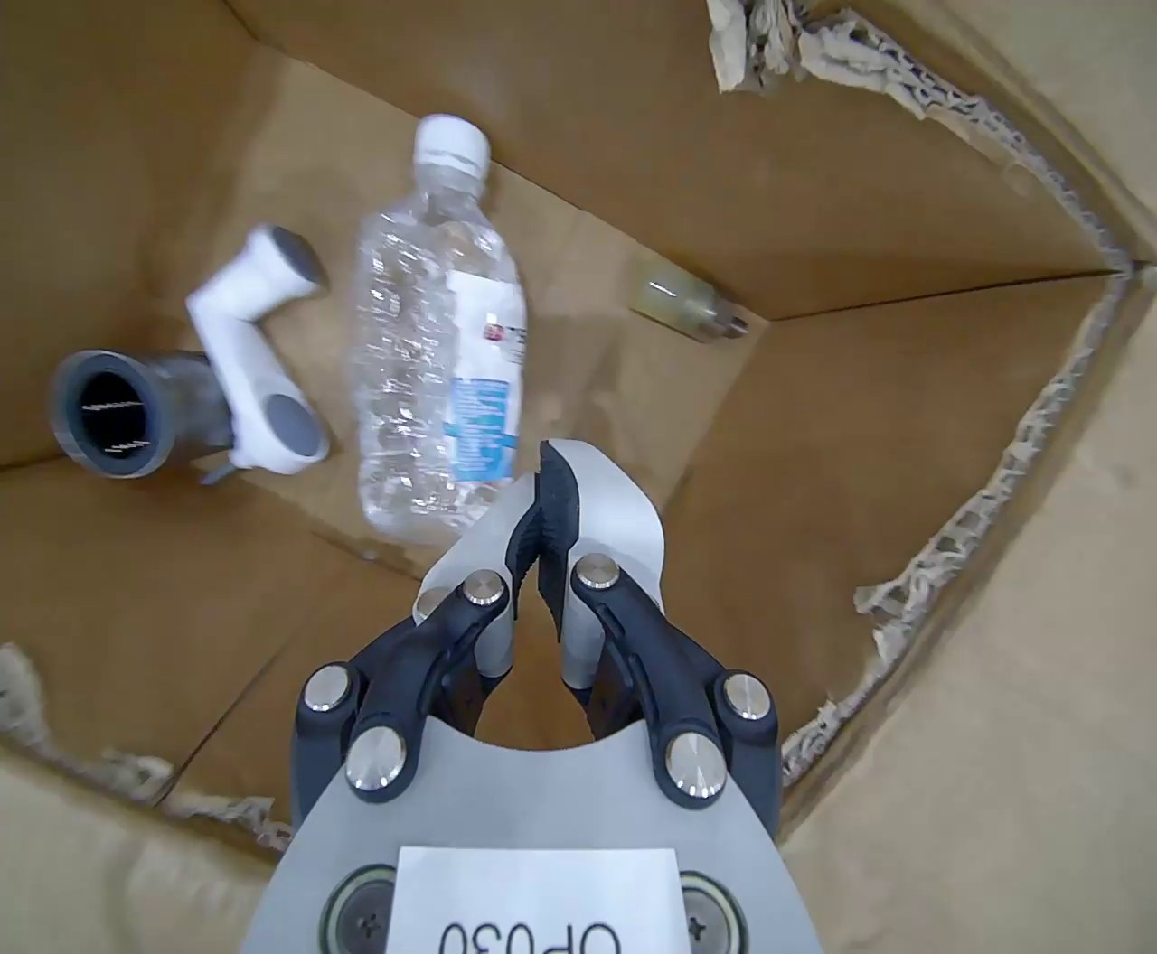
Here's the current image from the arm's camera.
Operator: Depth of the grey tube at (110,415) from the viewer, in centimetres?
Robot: 17.1
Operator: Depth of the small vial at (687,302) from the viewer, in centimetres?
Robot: 20.3
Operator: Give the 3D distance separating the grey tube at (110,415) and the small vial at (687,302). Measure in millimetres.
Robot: 251
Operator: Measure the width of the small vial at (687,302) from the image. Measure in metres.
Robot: 0.027
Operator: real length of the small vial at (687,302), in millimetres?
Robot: 66
